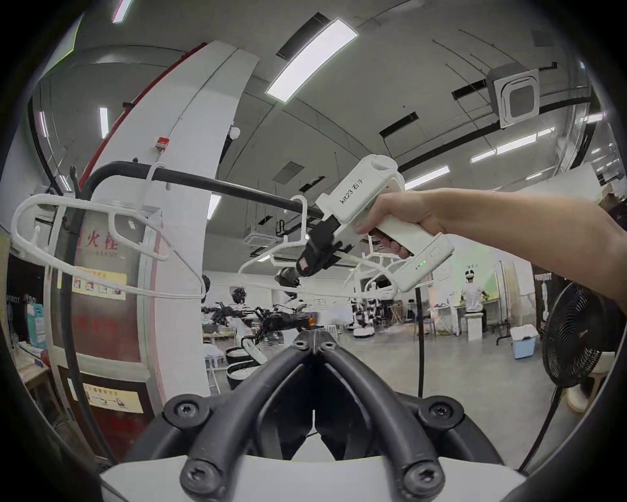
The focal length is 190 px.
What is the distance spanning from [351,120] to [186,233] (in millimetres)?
3633

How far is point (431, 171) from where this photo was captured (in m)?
3.201

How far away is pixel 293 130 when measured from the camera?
126.15 inches

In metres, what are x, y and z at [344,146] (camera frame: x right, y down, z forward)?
(0.678, -2.341, 3.683)

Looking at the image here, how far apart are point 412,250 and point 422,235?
0.023 metres

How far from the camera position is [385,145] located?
3.650m

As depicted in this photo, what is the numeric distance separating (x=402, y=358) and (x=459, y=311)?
1.745 meters

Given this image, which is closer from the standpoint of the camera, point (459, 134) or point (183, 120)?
point (183, 120)

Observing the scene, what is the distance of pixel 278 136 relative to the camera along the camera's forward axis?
10.878 feet

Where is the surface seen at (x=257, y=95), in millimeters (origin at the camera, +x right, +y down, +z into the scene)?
(-948, -2613, 2295)

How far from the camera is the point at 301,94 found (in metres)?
2.557

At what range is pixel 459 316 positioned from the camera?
3.136 meters

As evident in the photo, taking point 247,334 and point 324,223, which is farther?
point 247,334

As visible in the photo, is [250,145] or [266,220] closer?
[250,145]

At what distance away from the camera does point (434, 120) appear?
2.632 m

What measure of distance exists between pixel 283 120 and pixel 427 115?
9.400 ft

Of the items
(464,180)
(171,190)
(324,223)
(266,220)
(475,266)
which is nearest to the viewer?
(324,223)

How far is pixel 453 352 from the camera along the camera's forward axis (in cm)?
237.4

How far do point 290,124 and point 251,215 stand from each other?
324.8 centimetres

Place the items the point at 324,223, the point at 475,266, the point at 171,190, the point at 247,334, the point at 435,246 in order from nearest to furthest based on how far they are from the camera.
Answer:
1. the point at 435,246
2. the point at 324,223
3. the point at 171,190
4. the point at 247,334
5. the point at 475,266

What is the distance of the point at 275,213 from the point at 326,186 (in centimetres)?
178.7

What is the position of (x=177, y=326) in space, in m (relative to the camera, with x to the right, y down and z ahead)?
(-0.782, 0.426, 0.828)

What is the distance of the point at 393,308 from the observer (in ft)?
19.459
